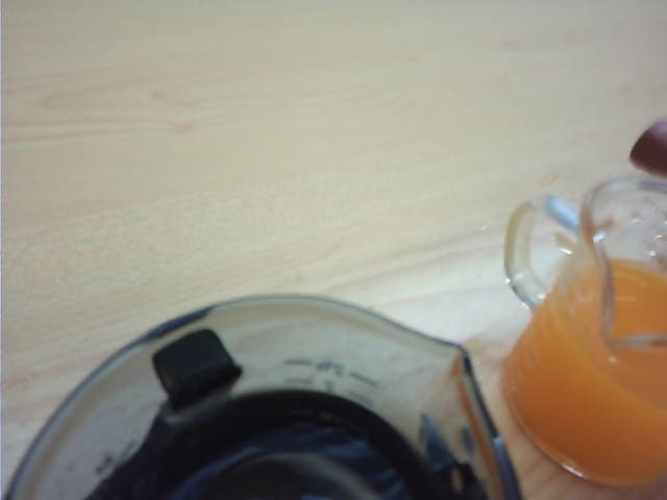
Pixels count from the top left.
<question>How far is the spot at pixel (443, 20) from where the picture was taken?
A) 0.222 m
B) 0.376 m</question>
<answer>B) 0.376 m</answer>
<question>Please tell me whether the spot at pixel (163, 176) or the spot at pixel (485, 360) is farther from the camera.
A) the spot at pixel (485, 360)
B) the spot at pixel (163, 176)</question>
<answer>B) the spot at pixel (163, 176)</answer>
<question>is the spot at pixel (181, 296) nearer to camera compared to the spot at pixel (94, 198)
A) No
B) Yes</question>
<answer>B) Yes</answer>
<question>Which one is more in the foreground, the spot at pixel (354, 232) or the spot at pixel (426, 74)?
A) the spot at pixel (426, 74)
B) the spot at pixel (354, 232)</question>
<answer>B) the spot at pixel (354, 232)</answer>
